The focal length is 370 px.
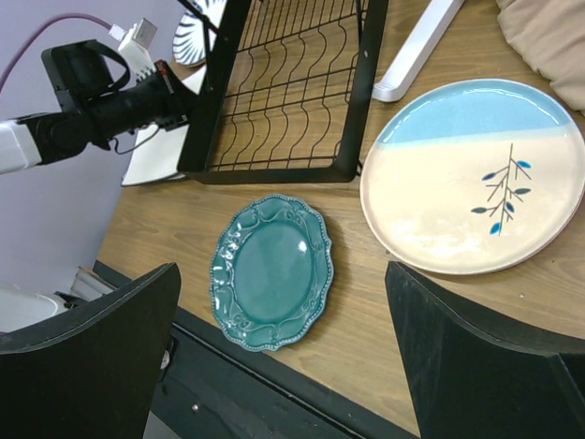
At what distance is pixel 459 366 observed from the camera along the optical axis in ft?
0.265

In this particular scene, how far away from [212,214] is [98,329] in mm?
522

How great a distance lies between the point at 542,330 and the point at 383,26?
1.630 ft

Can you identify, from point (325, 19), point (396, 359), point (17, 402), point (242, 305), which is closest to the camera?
point (17, 402)

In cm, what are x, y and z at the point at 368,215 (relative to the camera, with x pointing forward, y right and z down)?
(40.8, 8.4, -0.4)

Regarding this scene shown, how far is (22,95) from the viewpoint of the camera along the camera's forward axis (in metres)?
0.671

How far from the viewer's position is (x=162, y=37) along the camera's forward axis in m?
0.855

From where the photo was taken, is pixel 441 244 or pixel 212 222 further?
pixel 212 222

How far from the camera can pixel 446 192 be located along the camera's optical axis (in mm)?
375

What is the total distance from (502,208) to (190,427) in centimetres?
48.0

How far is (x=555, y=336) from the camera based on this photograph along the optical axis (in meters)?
0.071

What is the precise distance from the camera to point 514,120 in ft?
1.166

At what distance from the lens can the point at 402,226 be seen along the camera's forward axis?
391 mm

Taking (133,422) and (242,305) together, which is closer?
(133,422)

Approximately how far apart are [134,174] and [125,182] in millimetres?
29

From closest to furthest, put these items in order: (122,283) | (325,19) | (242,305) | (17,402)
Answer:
(17,402) < (242,305) < (325,19) < (122,283)

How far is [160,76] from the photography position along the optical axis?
0.544m

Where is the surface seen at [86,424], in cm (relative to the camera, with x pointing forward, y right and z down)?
(8.3, -4.7, 4.7)

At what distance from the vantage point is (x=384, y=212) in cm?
40.7

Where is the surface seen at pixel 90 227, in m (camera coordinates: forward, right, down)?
(0.810, -0.447, 0.019)

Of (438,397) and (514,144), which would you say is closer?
(438,397)

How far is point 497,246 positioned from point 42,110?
0.794 meters

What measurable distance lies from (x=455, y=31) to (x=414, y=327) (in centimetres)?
44.7
